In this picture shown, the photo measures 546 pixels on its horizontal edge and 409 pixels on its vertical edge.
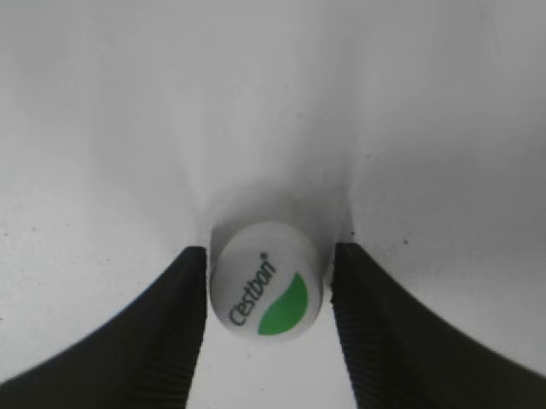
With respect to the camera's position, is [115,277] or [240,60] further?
[115,277]

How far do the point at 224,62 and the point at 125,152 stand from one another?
37 millimetres

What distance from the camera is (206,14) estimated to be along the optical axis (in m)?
0.100

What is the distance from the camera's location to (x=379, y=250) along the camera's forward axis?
11.5cm

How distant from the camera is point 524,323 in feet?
0.386

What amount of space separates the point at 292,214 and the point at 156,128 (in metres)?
0.043

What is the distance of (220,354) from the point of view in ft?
0.440

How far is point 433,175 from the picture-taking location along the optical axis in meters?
0.106

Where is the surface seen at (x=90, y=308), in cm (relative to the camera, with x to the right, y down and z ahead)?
(-5.9, 3.8, 13.4)

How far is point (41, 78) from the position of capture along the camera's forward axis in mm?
110

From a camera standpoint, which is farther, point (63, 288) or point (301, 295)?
point (63, 288)

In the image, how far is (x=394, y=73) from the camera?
3.91 inches

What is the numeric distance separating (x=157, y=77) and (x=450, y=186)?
0.260ft

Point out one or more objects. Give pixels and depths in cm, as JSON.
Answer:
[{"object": "cap", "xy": [265, 292], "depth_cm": 10.6}]

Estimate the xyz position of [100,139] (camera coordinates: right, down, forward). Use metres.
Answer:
(-0.047, -0.013, 0.114)

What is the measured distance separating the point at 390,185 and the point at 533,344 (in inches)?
2.50

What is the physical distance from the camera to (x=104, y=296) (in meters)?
0.132
